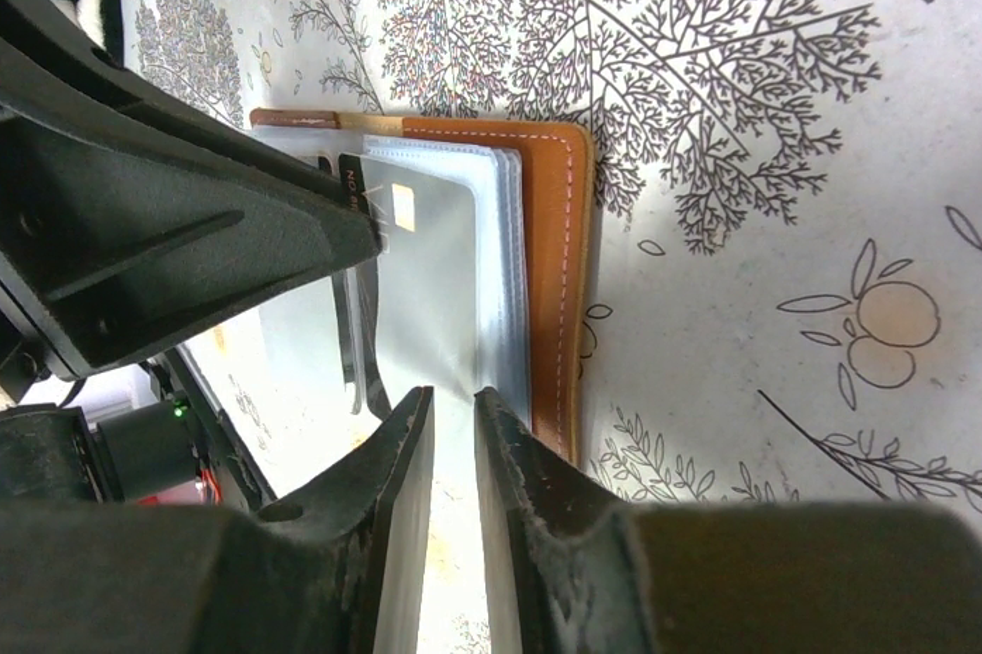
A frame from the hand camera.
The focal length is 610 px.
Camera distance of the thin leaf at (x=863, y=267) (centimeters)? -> 8.7 cm
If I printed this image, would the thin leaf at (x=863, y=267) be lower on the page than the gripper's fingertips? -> No
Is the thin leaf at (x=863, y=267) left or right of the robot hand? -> Right
